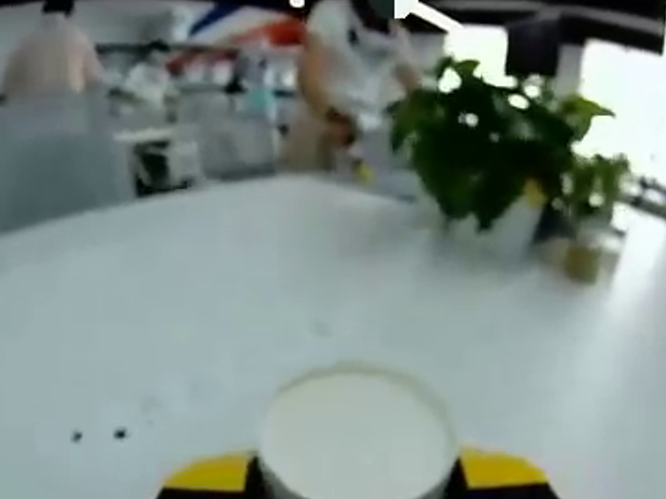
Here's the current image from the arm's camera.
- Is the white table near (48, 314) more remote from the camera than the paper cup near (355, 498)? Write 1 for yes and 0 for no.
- 1
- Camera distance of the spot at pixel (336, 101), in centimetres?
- 118.1 centimetres
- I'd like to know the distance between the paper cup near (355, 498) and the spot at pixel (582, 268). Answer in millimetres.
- 580 millimetres
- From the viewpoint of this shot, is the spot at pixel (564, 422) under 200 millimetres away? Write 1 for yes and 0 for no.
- 0
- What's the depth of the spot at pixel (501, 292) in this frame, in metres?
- 0.465 metres
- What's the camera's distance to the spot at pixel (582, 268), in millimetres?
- 513 millimetres
